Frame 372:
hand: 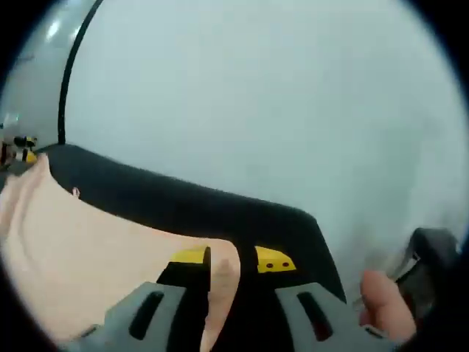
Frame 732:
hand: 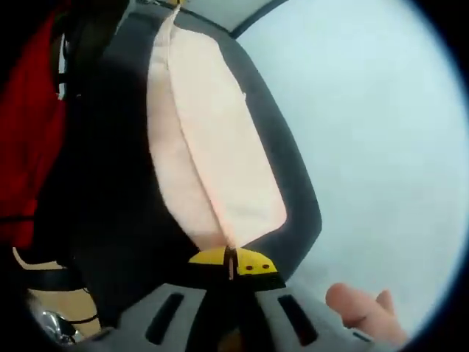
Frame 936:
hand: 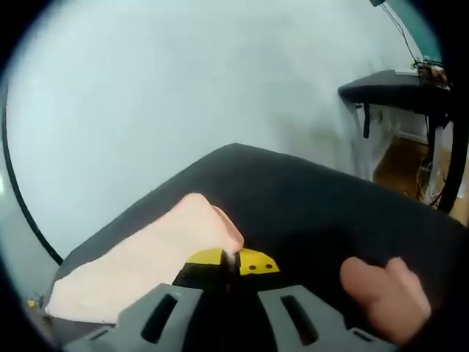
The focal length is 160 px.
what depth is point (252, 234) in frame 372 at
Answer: about 0.254 m
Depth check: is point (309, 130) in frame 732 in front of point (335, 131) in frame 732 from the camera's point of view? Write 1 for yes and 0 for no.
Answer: 0
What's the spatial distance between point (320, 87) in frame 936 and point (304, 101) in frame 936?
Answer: about 0.127 m
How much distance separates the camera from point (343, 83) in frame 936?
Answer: about 0.546 m
